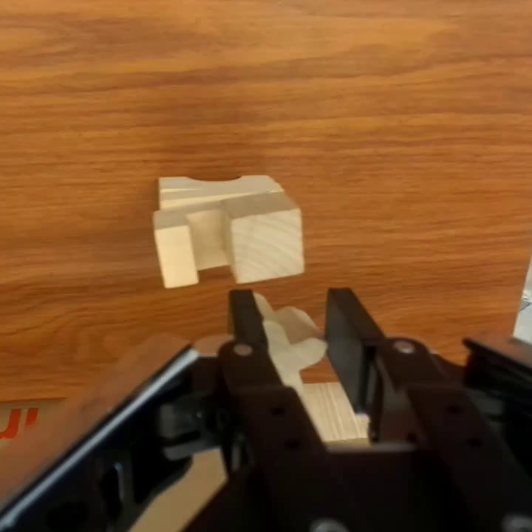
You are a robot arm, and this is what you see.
**Hey, how wide's the block seen at (264, 215)?**
I'd say 30 mm.

